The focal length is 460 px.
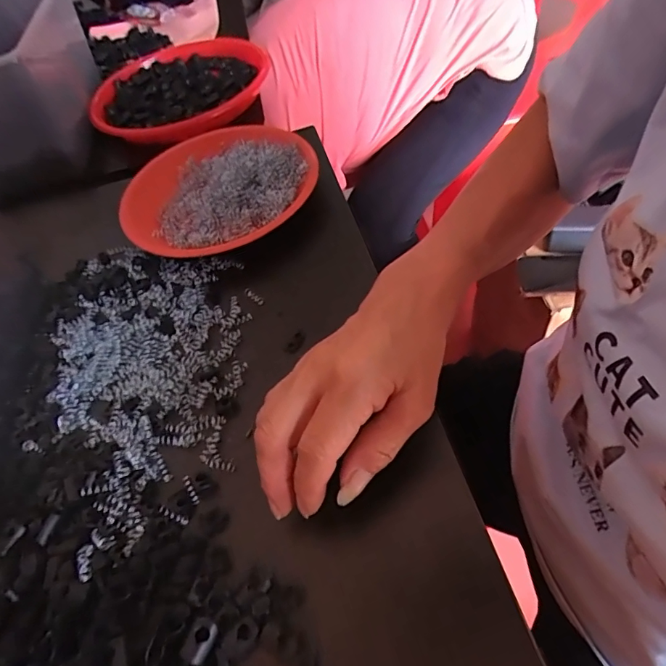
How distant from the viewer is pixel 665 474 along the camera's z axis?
0.220 meters

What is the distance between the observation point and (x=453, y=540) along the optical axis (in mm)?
325

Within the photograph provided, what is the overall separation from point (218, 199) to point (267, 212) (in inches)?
2.37

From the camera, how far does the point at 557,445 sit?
1.120 ft

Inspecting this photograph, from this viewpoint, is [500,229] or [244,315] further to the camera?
[244,315]

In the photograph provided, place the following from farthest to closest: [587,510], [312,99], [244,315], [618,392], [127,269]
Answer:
[312,99]
[127,269]
[244,315]
[587,510]
[618,392]

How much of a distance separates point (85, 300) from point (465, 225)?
0.333m

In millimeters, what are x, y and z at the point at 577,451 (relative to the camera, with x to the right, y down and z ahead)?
(154, 75, 292)

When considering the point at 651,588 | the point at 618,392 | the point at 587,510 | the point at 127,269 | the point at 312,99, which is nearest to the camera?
the point at 618,392

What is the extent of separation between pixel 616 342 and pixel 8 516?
0.375m

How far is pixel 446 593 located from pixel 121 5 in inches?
47.38

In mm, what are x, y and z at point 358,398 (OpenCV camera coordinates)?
(12, 32, 228)

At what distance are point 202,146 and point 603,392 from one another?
1.500ft

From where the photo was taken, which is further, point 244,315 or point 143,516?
point 244,315

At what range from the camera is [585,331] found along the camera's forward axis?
26.6 cm

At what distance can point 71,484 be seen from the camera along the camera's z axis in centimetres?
30.5

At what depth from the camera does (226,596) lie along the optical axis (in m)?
0.256

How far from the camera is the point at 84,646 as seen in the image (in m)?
0.240

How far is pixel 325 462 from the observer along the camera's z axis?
0.749 ft

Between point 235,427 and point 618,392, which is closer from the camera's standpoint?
point 618,392

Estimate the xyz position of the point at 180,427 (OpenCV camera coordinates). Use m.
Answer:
(-0.107, 0.066, 0.325)

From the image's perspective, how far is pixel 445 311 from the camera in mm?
276

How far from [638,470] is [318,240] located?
31.4 centimetres
